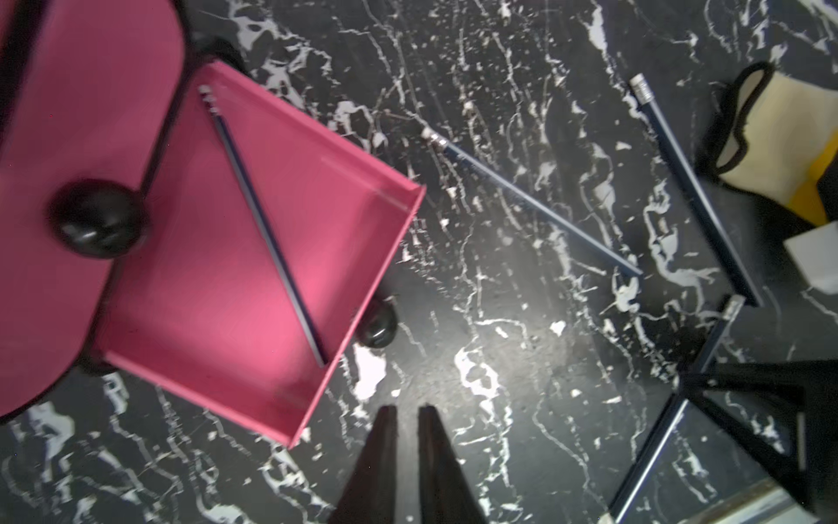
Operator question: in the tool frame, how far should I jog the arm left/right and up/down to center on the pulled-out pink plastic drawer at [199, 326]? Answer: left: 14.4 cm; down: 4.2 cm
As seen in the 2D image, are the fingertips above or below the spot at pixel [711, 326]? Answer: below
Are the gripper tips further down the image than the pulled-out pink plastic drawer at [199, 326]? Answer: yes
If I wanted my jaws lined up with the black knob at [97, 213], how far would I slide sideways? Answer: left: 12.0 cm
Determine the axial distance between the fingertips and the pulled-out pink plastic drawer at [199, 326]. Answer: ~9.7 cm
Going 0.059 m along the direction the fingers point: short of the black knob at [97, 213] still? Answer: no
